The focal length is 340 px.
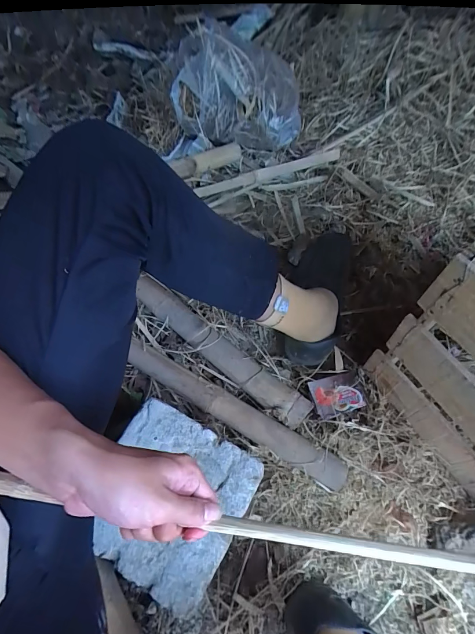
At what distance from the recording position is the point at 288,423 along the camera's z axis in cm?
54.5

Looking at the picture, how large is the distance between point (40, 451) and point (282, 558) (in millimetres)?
399

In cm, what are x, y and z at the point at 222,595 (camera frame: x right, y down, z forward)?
(-2.1, 38.7, 46.7)

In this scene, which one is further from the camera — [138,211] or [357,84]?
[357,84]

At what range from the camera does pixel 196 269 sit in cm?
43.7

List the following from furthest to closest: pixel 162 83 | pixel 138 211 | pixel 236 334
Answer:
pixel 162 83 → pixel 236 334 → pixel 138 211

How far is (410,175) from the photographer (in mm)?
809

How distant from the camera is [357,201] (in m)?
0.80

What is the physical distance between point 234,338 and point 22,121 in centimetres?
85.5

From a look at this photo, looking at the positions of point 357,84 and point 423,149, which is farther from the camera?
point 357,84

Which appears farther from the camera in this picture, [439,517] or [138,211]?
[439,517]

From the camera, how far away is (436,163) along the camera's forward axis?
0.81 m

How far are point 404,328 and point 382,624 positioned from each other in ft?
1.29

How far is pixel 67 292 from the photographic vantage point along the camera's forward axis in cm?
32.4

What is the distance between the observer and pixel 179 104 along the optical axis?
73.7 cm

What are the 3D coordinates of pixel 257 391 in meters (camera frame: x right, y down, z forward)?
(0.033, 0.124, 0.561)

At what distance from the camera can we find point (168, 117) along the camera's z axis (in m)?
0.80

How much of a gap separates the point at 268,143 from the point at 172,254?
1.792ft

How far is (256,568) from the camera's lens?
19.10 inches

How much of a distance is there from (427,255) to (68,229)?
0.70 meters

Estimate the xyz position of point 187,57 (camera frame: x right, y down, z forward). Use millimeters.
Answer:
(-101, -530, 686)

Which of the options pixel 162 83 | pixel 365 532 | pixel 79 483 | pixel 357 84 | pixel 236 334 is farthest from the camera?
pixel 357 84

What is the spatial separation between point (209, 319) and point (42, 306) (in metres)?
0.35
